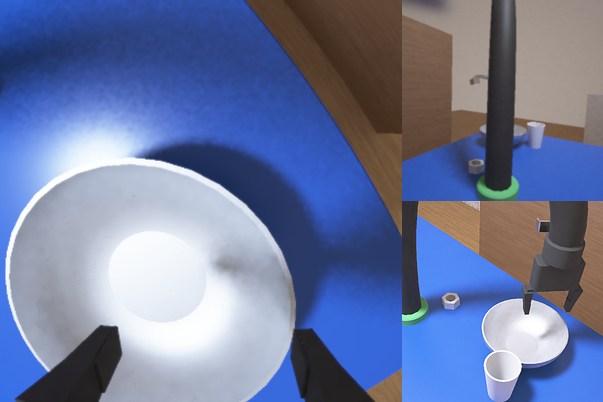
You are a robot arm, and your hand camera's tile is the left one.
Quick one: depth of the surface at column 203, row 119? 22.1 centimetres
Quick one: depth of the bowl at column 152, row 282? 24.3 centimetres
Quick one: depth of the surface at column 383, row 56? 66.3 centimetres
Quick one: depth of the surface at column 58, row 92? 22.7 centimetres
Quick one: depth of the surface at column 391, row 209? 105.8 centimetres
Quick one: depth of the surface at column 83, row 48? 21.9 centimetres
